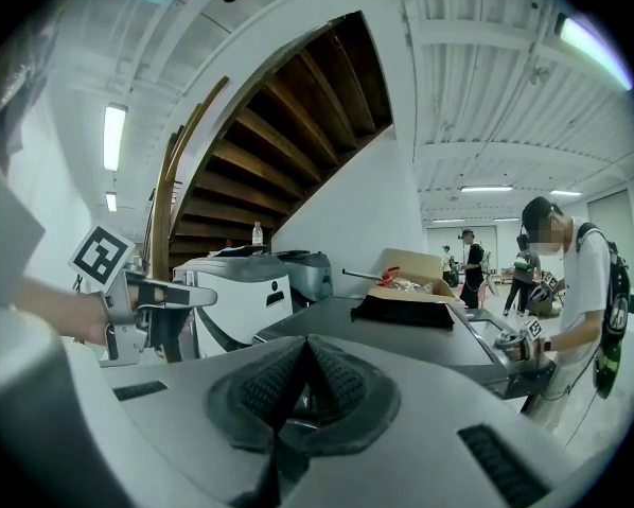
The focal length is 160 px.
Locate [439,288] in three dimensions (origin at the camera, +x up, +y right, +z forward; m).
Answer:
(-0.296, 1.053, 1.176)

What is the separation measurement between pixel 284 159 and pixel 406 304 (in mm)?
1413

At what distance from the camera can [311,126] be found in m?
1.117

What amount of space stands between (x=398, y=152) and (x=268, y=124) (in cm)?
140.6

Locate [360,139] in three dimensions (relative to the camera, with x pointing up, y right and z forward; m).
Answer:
(1.278, 0.499, 1.546)

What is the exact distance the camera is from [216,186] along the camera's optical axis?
1.124 m

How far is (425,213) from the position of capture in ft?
14.913

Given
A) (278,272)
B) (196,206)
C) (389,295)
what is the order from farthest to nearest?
(196,206) > (278,272) > (389,295)

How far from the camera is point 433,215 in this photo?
4.466 m

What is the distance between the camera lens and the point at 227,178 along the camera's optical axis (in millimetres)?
1202

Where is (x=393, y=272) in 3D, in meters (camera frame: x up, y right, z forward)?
(-0.122, 0.525, 1.035)

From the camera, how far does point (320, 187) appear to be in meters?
1.805

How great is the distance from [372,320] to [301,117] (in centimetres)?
138.5

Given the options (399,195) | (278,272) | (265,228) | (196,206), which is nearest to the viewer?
(278,272)

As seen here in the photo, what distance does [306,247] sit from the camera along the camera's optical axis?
190.1cm

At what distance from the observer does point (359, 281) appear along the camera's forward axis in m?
1.684

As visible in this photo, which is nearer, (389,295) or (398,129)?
(389,295)

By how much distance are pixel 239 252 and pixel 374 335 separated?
2.354 ft

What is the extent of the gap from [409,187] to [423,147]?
820 millimetres

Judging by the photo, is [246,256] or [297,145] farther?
[297,145]

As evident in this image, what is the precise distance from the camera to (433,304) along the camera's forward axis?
558mm

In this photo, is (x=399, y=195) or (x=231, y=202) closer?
(x=231, y=202)

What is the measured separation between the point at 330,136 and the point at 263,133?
2.389ft
